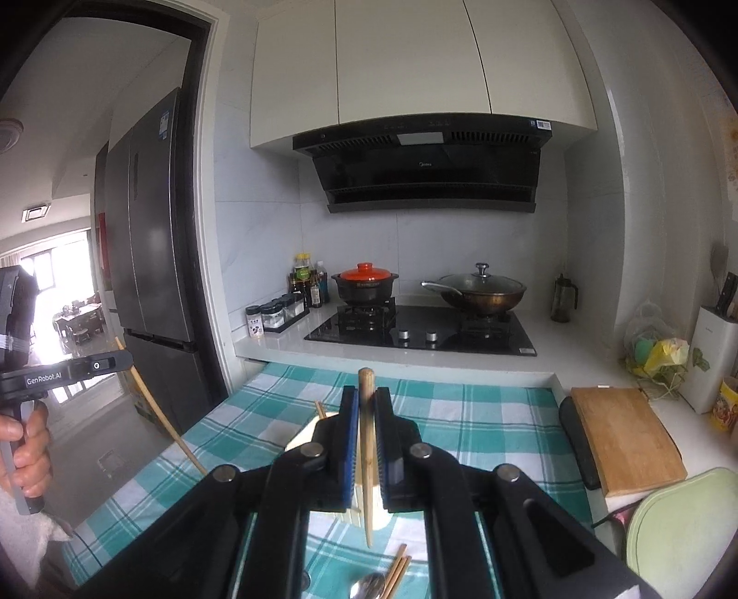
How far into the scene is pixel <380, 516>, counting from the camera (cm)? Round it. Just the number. 34
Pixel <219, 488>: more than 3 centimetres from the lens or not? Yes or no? yes
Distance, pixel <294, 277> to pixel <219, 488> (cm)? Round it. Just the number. 124
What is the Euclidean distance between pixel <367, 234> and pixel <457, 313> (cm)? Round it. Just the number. 54
